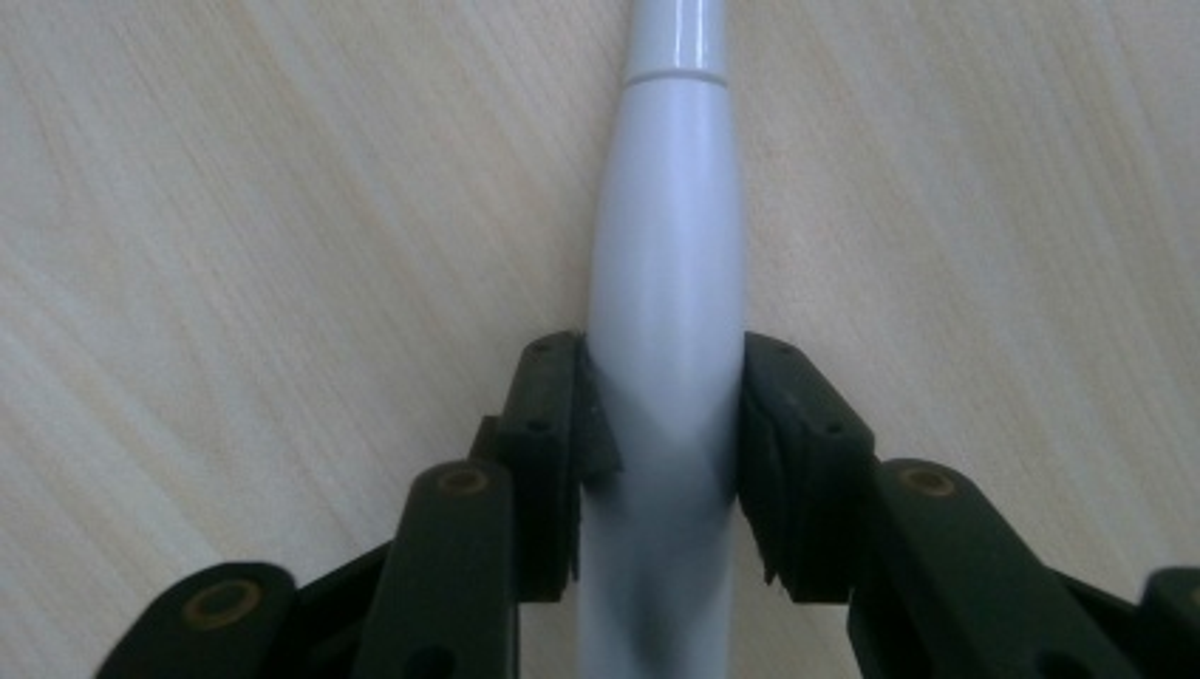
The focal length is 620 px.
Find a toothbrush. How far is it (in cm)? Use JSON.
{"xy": [663, 315], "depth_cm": 8.0}
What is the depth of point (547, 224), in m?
0.110
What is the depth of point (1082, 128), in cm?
11.0
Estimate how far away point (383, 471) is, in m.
0.115
